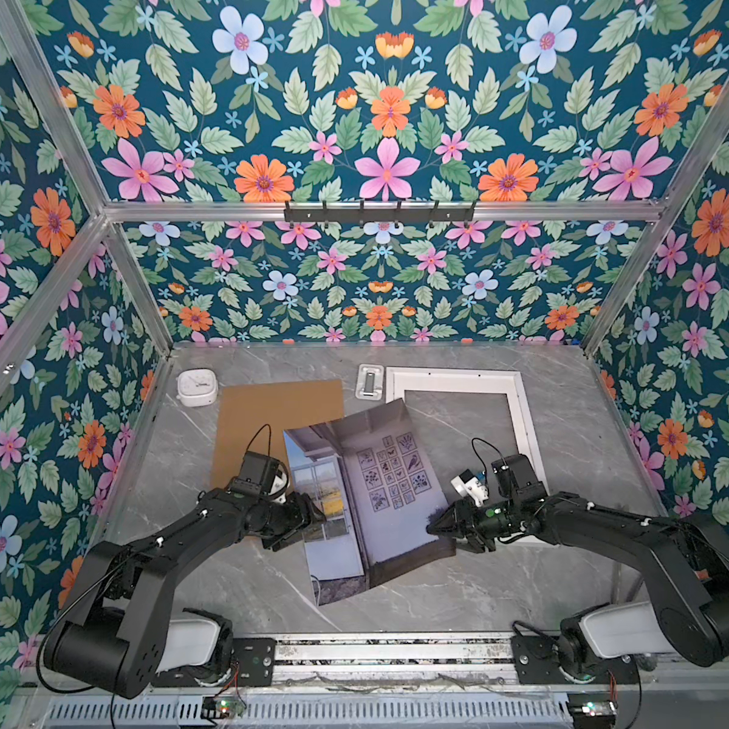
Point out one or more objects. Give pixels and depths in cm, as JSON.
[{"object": "white round device", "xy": [197, 388], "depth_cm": 108.7}, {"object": "black hook rail", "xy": [324, 214], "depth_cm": 92.9}, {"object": "white cable duct", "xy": [129, 712], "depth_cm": 71.2}]
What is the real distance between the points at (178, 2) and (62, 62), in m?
0.235
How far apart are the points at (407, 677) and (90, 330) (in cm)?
90.9
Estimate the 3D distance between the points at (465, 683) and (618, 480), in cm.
54.1
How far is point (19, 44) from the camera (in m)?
0.710
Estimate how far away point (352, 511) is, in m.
0.919
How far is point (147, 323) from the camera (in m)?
1.166
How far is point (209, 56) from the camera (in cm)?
73.7
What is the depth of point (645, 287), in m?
1.036
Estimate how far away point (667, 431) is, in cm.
97.2
